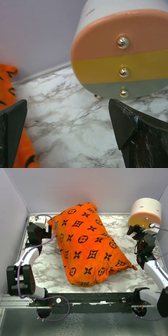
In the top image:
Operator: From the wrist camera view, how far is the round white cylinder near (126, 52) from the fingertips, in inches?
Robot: 6.9
